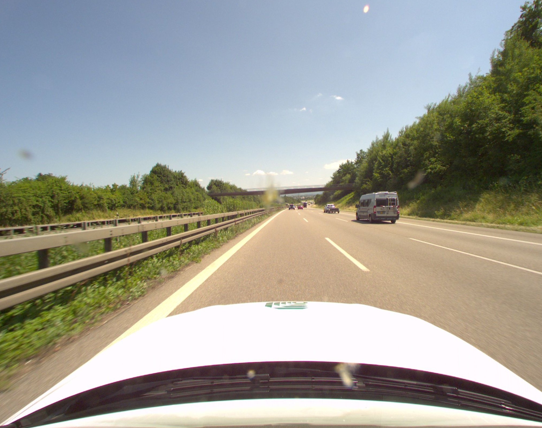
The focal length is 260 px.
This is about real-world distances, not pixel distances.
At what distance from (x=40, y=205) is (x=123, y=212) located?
15.0 metres

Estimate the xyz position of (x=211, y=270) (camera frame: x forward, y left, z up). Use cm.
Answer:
(613, 134, -127)

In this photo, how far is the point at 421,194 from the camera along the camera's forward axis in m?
35.3

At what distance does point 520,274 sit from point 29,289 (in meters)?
8.26

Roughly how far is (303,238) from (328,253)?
342 cm

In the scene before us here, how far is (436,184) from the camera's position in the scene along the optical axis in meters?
35.0

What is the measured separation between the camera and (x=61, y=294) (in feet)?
13.3

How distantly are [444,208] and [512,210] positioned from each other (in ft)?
22.6

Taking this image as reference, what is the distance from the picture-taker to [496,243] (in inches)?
370

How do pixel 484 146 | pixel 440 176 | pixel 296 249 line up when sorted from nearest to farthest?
pixel 296 249, pixel 484 146, pixel 440 176

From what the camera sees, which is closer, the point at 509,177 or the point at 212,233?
the point at 212,233

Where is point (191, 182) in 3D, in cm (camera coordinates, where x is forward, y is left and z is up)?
(8063, 2405, 949)

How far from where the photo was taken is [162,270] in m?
5.78

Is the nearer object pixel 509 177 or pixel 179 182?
pixel 509 177

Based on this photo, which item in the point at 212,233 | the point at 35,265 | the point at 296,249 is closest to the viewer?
the point at 35,265

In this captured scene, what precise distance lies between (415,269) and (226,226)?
934cm

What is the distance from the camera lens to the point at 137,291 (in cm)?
448

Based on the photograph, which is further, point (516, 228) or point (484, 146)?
point (484, 146)

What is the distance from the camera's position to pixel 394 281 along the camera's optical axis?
4.94 m

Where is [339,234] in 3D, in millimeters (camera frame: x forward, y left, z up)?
(12831, -3440, -989)

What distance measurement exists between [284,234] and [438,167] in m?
30.7

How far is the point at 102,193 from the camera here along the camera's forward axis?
123ft

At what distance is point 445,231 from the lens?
13634mm
